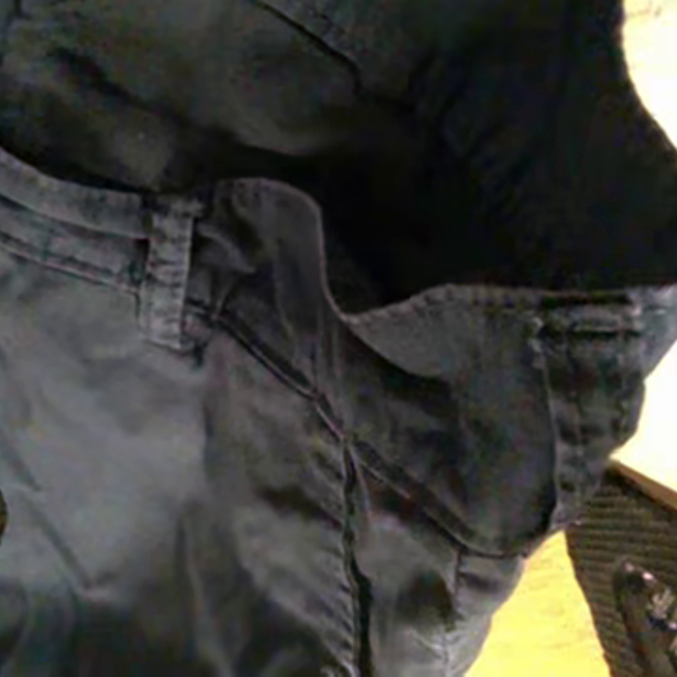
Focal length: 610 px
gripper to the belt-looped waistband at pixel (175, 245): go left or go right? left
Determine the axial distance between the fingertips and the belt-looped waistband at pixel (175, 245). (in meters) 0.081
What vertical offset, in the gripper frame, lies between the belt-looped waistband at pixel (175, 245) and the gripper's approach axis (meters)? up by 0.027
